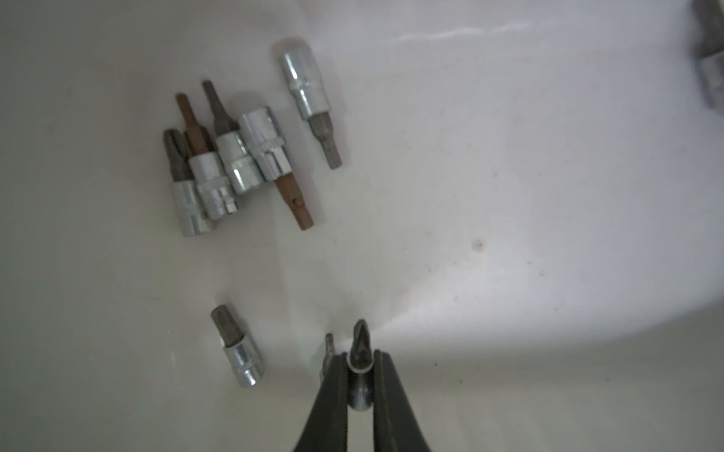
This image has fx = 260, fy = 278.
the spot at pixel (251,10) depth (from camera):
7.3 centimetres
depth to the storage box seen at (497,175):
9.1 centimetres
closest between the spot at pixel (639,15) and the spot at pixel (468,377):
the spot at pixel (639,15)
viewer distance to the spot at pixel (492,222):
9.6 centimetres
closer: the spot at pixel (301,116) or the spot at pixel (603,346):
the spot at pixel (301,116)
